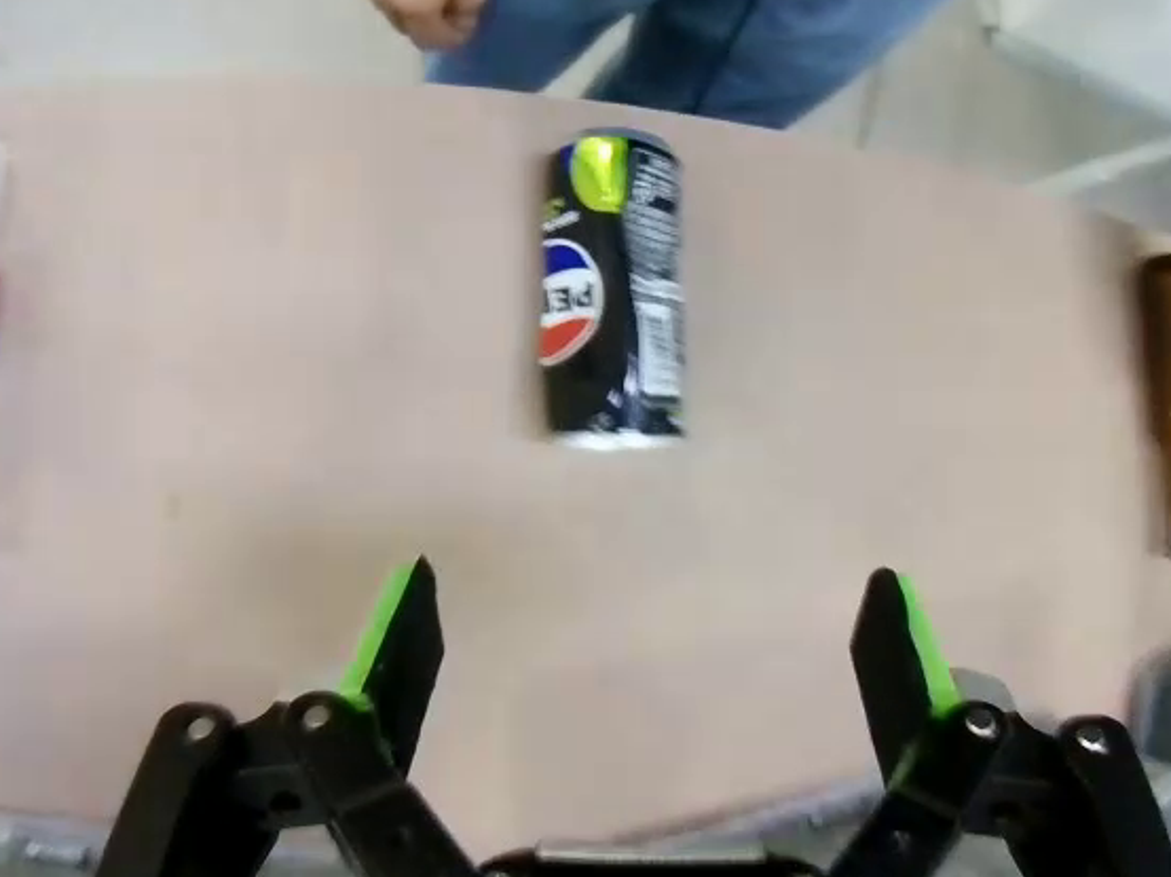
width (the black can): 2.0 inches
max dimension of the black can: 4.4 inches
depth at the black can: 10.3 inches
